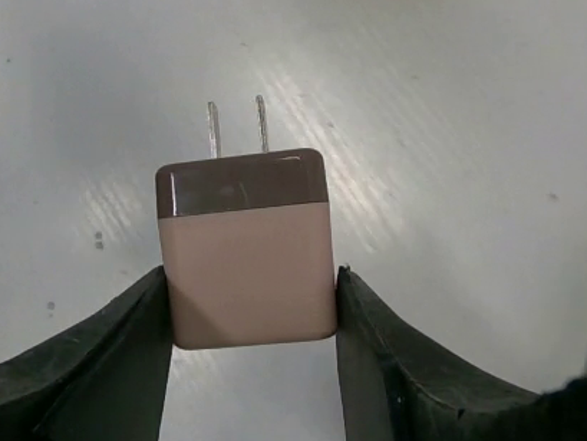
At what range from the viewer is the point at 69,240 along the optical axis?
288 mm

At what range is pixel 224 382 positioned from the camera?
26.9 cm

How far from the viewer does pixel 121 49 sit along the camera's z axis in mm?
303

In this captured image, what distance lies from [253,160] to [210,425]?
17.6cm

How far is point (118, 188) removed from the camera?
290 mm

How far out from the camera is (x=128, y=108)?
0.975 feet

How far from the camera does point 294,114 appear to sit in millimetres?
289

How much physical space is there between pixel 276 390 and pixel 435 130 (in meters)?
0.148

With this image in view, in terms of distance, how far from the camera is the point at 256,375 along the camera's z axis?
0.881 feet

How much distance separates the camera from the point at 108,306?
11.6 cm

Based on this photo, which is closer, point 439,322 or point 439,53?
point 439,322

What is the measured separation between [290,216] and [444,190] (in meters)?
0.163

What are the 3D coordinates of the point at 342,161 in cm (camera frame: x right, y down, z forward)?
(2.4, -2.9, 28.2)

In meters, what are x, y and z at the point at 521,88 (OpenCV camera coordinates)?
(0.113, -0.065, 0.281)

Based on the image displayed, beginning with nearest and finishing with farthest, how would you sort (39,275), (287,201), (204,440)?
(287,201), (204,440), (39,275)

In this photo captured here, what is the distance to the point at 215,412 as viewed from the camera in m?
0.267

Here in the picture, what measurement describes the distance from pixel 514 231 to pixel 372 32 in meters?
0.123

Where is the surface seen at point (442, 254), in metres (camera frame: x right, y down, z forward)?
(0.071, 0.016, 0.271)

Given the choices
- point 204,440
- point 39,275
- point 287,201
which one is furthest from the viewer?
point 39,275

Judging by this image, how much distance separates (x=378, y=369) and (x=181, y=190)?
68mm

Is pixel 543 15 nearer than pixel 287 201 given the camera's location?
No

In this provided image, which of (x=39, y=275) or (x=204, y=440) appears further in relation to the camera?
(x=39, y=275)

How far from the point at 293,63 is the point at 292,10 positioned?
0.030 meters
